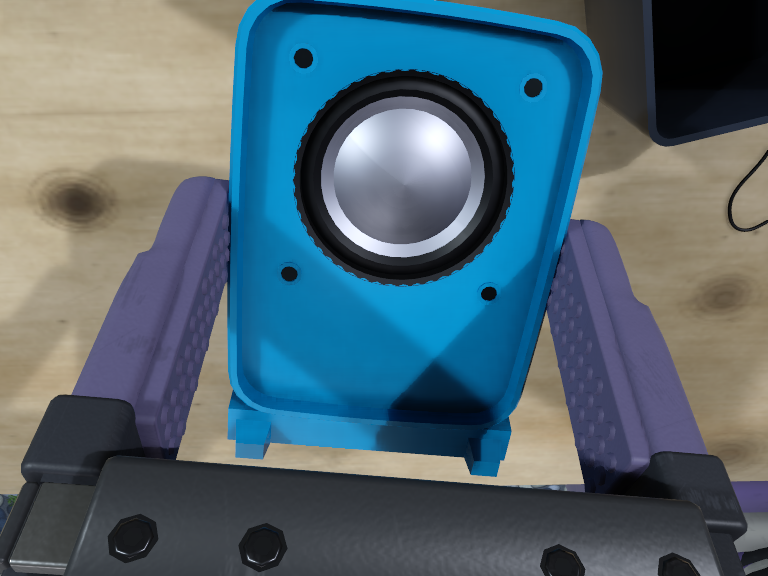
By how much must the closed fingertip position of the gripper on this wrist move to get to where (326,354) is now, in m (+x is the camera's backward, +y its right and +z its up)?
(-0.006, -0.015, -0.027)

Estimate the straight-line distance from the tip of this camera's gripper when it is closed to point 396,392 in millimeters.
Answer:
38

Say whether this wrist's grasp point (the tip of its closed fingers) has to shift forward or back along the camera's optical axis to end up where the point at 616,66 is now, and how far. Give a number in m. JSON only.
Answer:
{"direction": "forward", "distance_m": 0.042}

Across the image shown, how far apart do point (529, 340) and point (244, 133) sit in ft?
0.235

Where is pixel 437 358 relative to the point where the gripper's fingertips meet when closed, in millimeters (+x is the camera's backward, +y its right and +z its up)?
(-8, 9, -28)

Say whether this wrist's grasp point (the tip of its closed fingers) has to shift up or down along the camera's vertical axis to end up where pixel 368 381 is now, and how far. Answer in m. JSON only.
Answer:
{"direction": "down", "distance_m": 0.033}

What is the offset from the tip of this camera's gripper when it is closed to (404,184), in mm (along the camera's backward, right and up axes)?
(9, 2, 8)

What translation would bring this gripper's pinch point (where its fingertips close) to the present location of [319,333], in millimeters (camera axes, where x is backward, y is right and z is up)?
(-4, -16, -22)

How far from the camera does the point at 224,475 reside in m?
0.068

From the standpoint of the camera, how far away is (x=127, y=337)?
0.298ft

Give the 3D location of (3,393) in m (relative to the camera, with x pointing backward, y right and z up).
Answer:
(-0.265, -0.163, -0.045)

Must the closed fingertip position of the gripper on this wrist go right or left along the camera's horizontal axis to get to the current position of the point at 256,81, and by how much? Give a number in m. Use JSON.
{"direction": "left", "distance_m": 0.025}

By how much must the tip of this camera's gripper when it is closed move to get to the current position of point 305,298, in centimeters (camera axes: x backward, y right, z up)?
(0.0, -1.9, -1.5)

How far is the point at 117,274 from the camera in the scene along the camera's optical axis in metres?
0.237

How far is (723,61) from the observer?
197 mm

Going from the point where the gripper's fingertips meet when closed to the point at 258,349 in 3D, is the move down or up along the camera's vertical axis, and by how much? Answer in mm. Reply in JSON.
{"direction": "down", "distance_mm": 26}

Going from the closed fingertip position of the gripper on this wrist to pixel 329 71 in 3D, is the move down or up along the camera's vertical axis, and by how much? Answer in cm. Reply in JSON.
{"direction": "up", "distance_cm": 2.7}

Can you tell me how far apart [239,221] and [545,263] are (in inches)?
2.43

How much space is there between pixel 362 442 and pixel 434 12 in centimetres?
9.1

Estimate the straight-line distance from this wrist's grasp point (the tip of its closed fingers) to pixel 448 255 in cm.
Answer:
1.2
